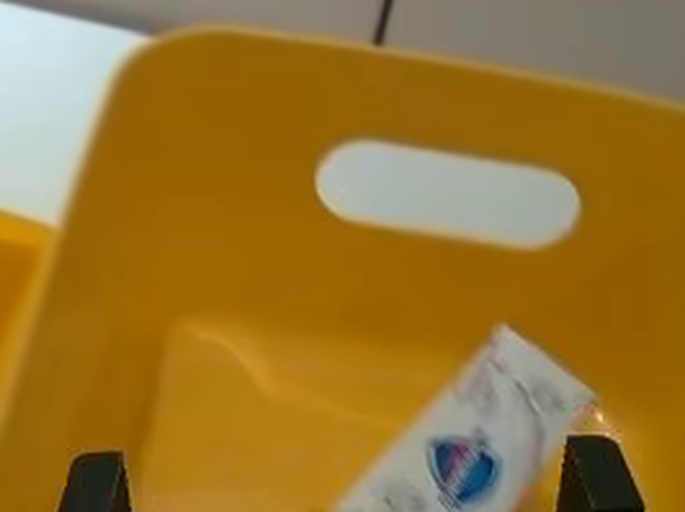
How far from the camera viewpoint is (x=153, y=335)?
31.3 centimetres

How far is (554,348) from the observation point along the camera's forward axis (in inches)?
12.97

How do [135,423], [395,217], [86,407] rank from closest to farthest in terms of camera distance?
[86,407] → [135,423] → [395,217]

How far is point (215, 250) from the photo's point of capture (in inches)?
12.14

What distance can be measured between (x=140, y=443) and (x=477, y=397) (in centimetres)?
10.1

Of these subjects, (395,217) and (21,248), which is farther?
(395,217)

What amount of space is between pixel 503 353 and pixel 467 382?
0.61 inches

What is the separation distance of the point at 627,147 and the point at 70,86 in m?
0.241

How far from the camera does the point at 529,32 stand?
0.433 metres

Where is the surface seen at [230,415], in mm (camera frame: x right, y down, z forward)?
(-35, 49, 308)

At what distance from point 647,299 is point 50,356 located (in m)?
0.184

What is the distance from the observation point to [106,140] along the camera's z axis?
0.244m

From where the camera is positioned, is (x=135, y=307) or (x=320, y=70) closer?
(x=320, y=70)

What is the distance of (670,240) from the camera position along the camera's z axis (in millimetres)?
298

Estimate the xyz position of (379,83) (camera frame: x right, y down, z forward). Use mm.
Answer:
(9, -44, 266)

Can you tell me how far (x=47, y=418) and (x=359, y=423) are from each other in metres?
0.123

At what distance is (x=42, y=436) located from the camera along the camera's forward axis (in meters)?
0.215

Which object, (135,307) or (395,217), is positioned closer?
(135,307)

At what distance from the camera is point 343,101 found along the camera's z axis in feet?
0.886

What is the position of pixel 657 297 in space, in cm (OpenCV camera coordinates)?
(9.6, 1.3, 31.0)

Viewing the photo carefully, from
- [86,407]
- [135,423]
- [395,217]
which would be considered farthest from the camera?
[395,217]

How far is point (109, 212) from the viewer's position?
255mm

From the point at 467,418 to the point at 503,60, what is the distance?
22.8 centimetres
